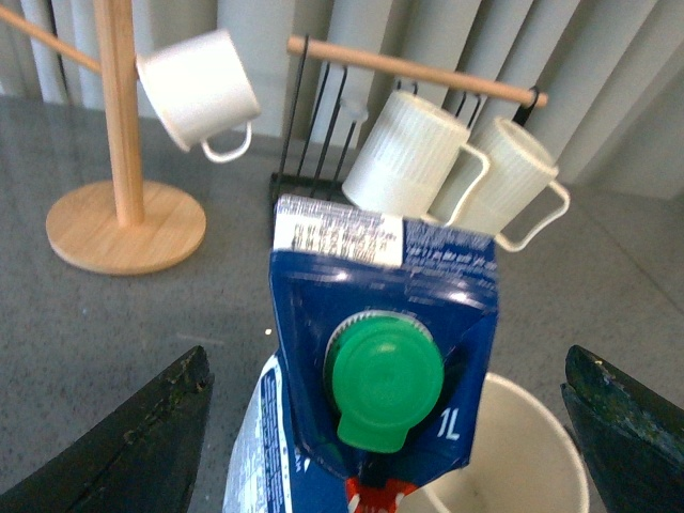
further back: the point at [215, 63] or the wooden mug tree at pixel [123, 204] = The wooden mug tree at pixel [123, 204]
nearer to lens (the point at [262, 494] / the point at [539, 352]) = The point at [262, 494]
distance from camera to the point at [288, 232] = 11.0cm
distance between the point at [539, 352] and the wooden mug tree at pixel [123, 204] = 39.1cm
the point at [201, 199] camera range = 44.1cm
